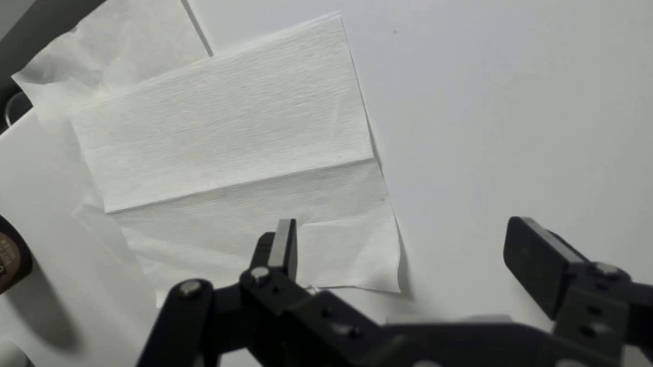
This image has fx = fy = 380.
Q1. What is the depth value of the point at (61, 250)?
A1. 34.2 cm

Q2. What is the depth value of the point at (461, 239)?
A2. 21.2 cm

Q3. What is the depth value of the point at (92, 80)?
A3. 24.2 cm

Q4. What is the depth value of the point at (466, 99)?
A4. 17.9 cm

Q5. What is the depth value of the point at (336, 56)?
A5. 18.9 cm

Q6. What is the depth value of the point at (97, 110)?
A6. 24.7 cm

